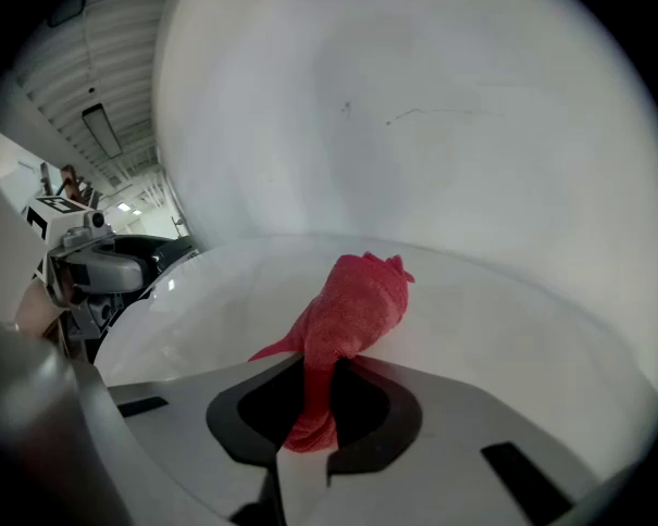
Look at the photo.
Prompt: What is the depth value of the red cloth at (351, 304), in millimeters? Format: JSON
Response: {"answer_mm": 98}

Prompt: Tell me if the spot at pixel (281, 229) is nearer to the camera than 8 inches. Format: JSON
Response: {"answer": false}

